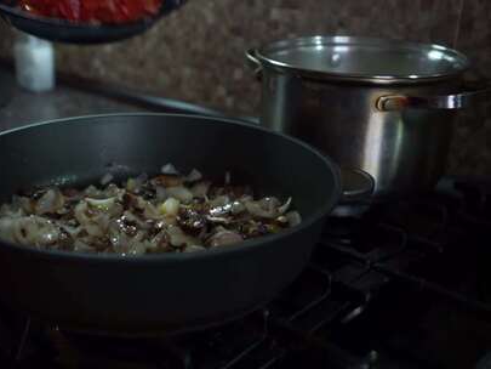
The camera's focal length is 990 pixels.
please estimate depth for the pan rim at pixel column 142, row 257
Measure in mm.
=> 617 mm.
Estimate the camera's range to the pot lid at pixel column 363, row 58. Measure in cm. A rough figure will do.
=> 90 cm.
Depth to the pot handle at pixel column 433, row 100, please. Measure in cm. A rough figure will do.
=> 77 cm.
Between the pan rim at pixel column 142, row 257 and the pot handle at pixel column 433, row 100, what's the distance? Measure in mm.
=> 295 mm.
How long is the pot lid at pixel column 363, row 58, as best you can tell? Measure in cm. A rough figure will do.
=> 19 cm.
